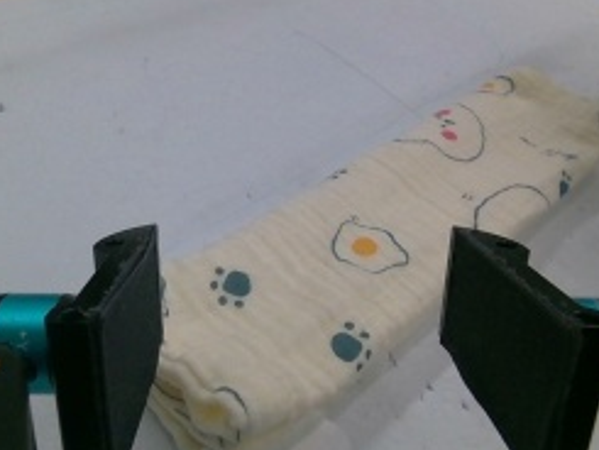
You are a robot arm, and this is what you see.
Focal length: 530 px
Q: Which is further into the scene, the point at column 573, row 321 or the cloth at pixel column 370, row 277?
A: cloth at pixel column 370, row 277
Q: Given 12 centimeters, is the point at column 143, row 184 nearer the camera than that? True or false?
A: false
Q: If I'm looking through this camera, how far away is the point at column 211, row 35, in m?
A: 0.328
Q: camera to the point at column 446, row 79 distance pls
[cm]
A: 35.6
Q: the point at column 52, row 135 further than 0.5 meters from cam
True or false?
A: false
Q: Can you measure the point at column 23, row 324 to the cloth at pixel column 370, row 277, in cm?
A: 14.1
